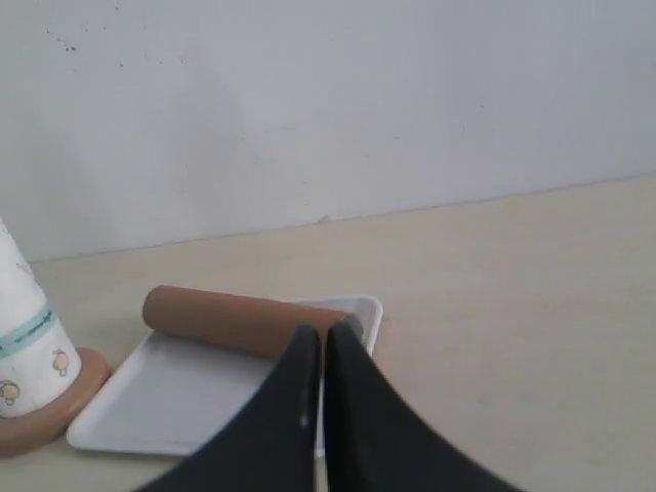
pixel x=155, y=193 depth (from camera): 31.2 in
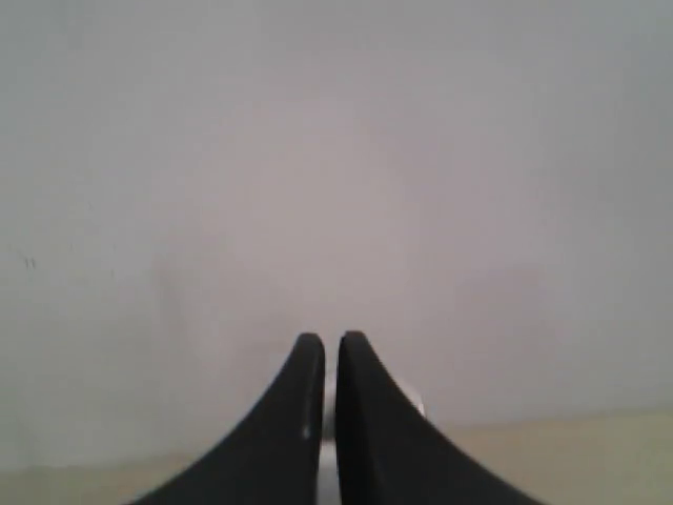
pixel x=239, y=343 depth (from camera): 25.7 in
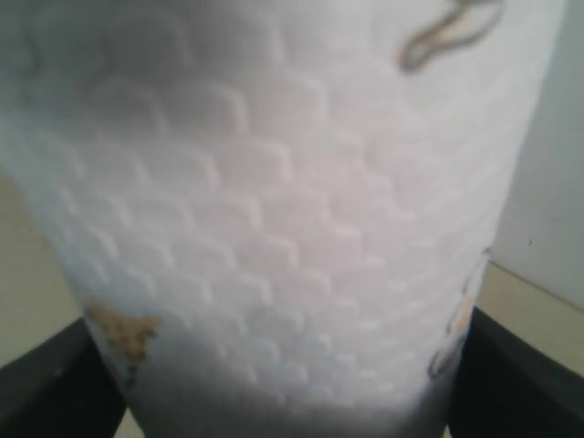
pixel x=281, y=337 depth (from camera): 2.4 in
